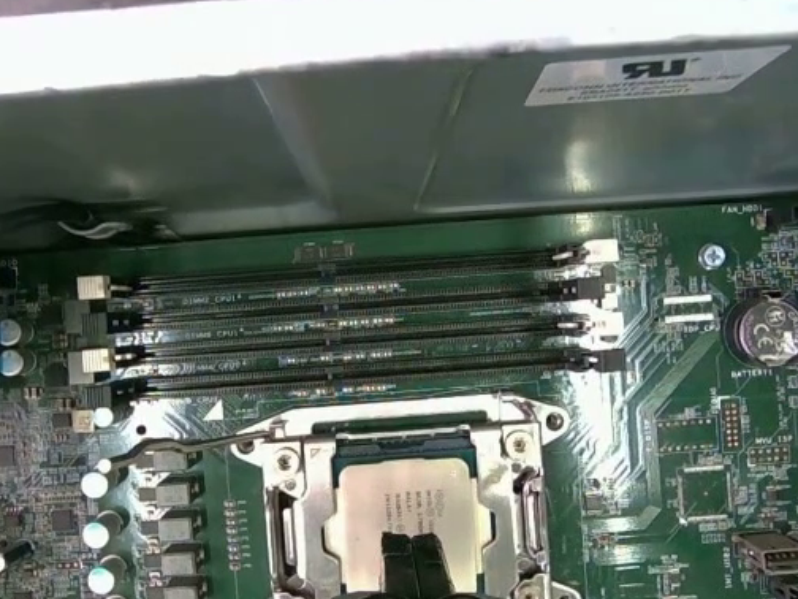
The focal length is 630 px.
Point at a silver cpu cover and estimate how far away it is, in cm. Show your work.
Position in the image: (330, 504)
Edge pixels: (268, 525), (543, 508)
Size in pixels = √((543 − 268)² + (525 − 508)²) = 276 px
True size ≈ 8.2 cm
Distance = focal length × true size ÷ size in pixels = 630 × 8.2 ÷ 276 = 18.7 cm
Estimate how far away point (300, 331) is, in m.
0.190
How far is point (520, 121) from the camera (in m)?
0.101
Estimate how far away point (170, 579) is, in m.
0.186
